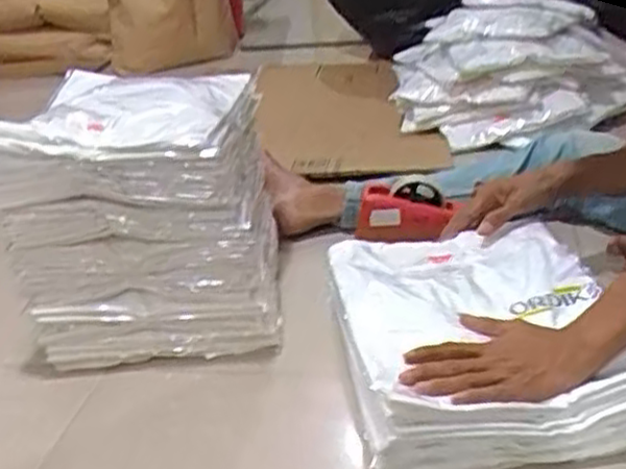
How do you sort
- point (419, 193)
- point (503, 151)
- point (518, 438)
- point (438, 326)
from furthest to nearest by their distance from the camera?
point (503, 151)
point (419, 193)
point (438, 326)
point (518, 438)

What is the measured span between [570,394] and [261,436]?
1.174ft

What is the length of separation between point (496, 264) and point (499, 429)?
25.2 cm

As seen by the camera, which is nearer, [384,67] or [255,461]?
[255,461]

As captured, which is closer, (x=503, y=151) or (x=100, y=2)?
(x=503, y=151)

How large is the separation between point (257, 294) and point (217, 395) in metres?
0.133

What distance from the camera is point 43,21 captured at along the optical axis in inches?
85.51

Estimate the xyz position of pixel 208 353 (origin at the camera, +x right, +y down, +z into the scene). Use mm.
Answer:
(-129, 146, 965)

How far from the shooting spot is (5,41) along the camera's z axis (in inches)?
90.44

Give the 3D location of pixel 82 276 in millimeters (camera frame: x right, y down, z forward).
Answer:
(-272, 50, 929)

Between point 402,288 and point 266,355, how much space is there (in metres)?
0.191

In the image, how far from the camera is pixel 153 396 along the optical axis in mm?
974

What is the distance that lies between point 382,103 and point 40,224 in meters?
0.864

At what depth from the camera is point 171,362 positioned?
0.967 meters

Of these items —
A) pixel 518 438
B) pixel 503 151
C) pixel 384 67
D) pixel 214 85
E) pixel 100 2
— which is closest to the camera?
pixel 518 438

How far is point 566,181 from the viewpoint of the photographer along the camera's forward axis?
95.4 centimetres

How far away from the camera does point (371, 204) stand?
1134 mm

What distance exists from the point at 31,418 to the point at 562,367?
61.3 centimetres

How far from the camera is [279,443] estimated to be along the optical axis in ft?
2.935

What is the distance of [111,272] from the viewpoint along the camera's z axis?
93.8cm

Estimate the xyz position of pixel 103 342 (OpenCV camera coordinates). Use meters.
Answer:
(-0.252, 0.130, 0.949)

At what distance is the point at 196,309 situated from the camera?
0.952 metres

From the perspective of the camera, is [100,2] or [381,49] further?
[100,2]
